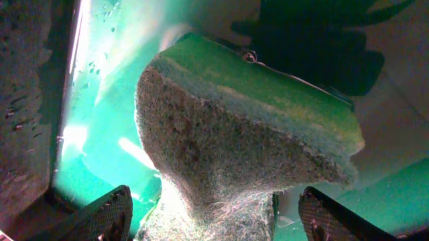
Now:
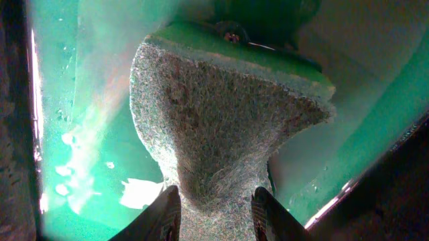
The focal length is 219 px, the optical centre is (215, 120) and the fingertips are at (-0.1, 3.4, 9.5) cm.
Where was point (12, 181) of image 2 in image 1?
[35, 134]
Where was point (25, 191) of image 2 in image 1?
[45, 144]
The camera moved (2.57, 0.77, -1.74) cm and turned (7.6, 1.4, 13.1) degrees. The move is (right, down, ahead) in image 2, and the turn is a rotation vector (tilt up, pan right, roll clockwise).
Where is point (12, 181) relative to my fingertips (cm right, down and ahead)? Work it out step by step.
Match in image 1: (35, 134)
Lens distortion: small
Without the rotation = (35, 134) rotated by (-7.6, -1.4, -13.1) degrees = (32, 208)
Shift in y = 208 - 181 = 27 px
Pixels from centre = 208 - 120 = 88 px
Depth = (focal length * move down - pixels from centre * move ahead) / shift = (219 * 0.77 - 88 * (-1.74)) / 27 = (168.63 - (-153.12)) / 27 = 321.75 / 27 = 11.9 cm
Right of the camera ≈ -11.2 cm
Down from the camera ≈ 3.4 cm
From the fingertips = (right, down, depth) - fingertips = (-11.2, 3.4, 11.9) - (-0.1, 3.4, 9.5) = (-11.1, 0.0, 2.4) cm
Is that point where the fingertips would close? no
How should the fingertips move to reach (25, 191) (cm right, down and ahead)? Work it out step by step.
Match in image 1: (45, 144)
Lens distortion: small
Without the rotation = (45, 144) rotated by (-7.6, -1.4, -13.1) degrees = (44, 216)
Shift in y = 216 - 191 = 25 px
Pixels from centre = 216 - 120 = 96 px
Depth = (focal length * move down - pixels from centre * move ahead) / shift = (219 * 0.77 - 96 * (-1.74)) / 25 = (168.63 - (-167.04)) / 25 = 335.67 / 25 = 13.4 cm
Right of the camera ≈ -11.8 cm
Down from the camera ≈ 4.4 cm
From the fingertips = (right, down, depth) - fingertips = (-11.8, 4.4, 13.4) - (-0.1, 3.4, 9.5) = (-11.7, 1.0, 3.9) cm
Is that point where the fingertips would close? no
